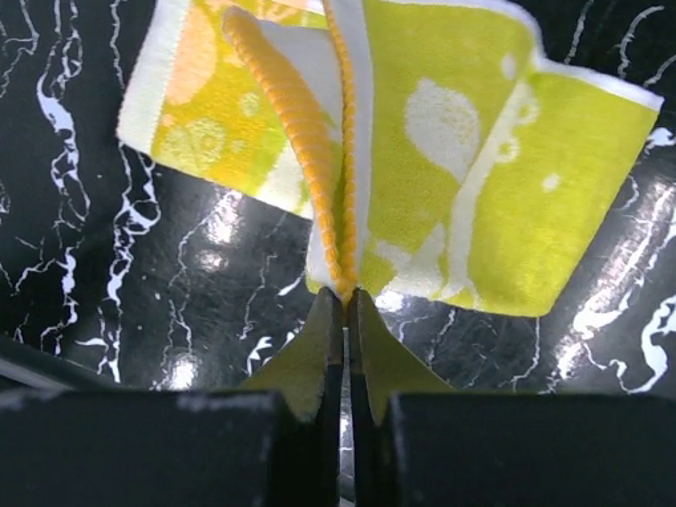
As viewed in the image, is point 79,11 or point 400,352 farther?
point 79,11

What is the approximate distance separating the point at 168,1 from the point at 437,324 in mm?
238

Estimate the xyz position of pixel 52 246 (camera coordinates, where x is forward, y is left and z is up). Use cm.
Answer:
(34.9, 19.0, 0.5)

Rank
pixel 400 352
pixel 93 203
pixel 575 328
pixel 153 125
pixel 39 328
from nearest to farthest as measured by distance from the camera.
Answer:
pixel 400 352
pixel 153 125
pixel 575 328
pixel 93 203
pixel 39 328

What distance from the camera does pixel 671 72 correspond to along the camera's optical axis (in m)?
0.252

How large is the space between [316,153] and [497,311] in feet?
0.596

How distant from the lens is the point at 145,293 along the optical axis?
0.351m

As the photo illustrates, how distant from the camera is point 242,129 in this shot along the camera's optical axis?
286 mm

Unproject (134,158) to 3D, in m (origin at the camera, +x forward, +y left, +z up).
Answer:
(0.317, 0.123, 0.058)

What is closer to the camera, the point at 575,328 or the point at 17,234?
the point at 575,328

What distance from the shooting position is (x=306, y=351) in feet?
0.325

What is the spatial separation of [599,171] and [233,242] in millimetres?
213

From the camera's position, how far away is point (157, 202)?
32.5cm

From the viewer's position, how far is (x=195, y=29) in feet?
0.887

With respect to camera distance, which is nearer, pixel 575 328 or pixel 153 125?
pixel 153 125

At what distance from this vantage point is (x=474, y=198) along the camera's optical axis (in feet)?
0.910

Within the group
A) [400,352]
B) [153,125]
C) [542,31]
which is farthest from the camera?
[153,125]

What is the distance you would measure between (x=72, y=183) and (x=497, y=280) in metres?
0.267

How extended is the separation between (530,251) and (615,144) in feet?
0.228

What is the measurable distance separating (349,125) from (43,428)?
0.476 ft

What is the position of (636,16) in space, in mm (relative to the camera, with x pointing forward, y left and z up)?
(246, -147, 117)

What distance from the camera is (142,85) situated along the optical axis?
0.282 m

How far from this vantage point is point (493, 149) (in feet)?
0.879
